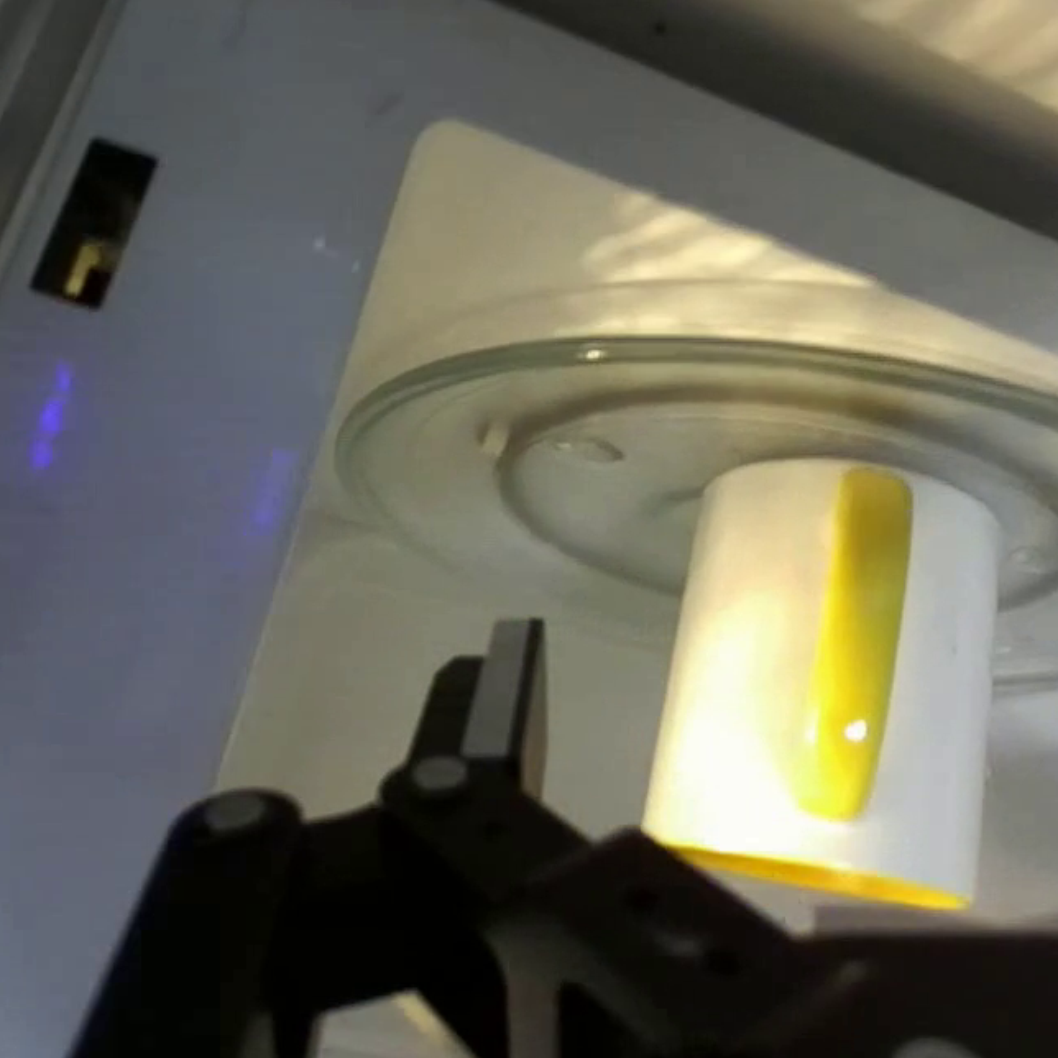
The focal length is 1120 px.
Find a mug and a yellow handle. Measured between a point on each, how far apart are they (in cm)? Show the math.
Mug: pixel (758, 671), depth ≈ 26.6 cm
Yellow handle: pixel (864, 636), depth ≈ 26.3 cm
Gap across the image ≈ 2.6 cm
Depth gap = 26.6 − 26.3 = 0.3 cm
Total distance = √(gap across the image² + depth gap²) = √(2.6² + 0.3²) = 2.6 cm
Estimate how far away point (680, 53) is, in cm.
23.0
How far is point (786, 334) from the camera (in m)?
0.229
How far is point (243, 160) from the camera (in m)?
0.180
